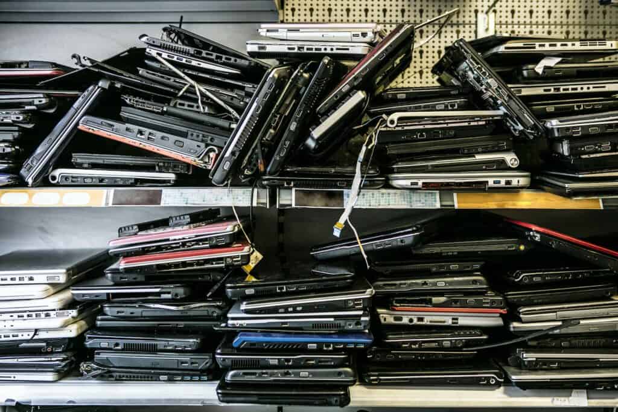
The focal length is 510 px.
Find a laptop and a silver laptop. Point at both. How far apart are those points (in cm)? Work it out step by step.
Laptop: pixel (153, 140), depth ≈ 94.4 cm
Silver laptop: pixel (463, 180), depth ≈ 90.8 cm
Gap in the image plane ≈ 56.2 cm
Depth gap = 94.4 − 90.8 = 3.6 cm
Distance = √(gap in the image plane² + depth gap²) = √(56.2² + 3.6²) = 56.3 cm
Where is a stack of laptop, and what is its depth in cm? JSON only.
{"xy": [162, 298], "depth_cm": 98.0}
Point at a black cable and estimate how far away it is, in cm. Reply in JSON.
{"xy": [527, 336], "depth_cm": 95.6}
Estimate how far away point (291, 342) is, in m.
0.936
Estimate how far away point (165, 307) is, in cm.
97.3
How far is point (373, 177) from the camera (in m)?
0.916
